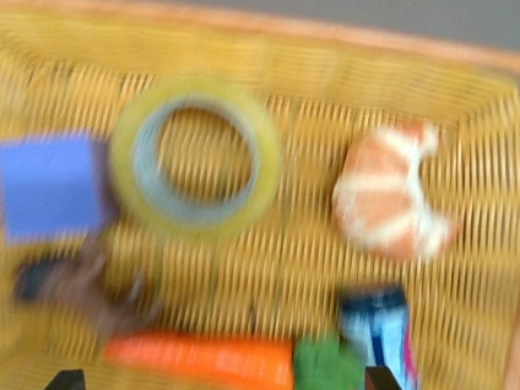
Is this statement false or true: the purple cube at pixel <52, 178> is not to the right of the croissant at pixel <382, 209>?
true
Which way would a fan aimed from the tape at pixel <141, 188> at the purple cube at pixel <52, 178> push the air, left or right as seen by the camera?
left
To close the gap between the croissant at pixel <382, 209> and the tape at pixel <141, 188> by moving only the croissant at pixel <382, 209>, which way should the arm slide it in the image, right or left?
left
